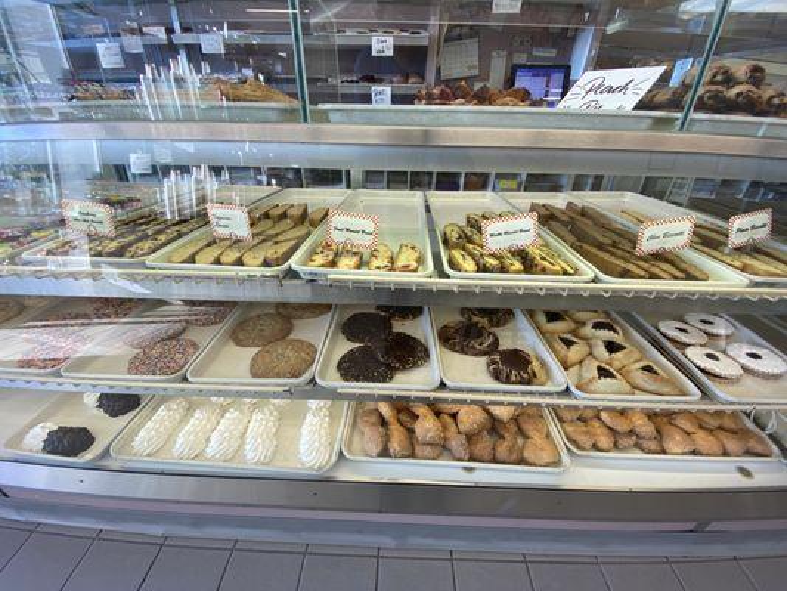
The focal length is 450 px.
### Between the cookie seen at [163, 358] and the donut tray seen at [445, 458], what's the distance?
21.6 inches.

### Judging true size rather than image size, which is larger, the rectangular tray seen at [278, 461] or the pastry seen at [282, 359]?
The rectangular tray.

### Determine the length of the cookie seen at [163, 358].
5.3 inches.

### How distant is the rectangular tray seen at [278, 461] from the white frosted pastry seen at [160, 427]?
9.7 inches.

